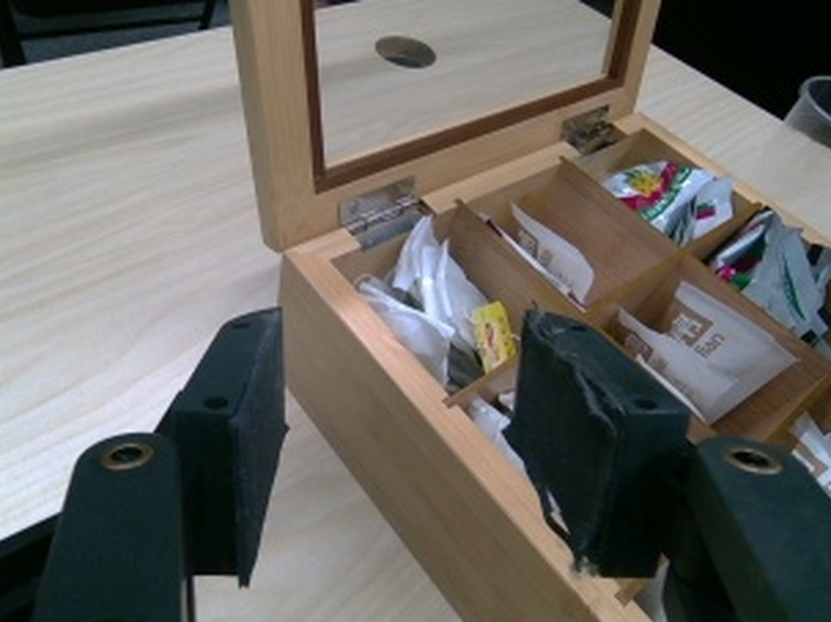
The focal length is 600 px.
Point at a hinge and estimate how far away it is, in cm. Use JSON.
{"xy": [379, 212], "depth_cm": 23.5}
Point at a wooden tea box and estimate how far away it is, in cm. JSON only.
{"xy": [431, 102], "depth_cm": 24.2}
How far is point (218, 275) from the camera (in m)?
0.299
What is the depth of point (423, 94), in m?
0.239
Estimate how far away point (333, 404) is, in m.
0.232
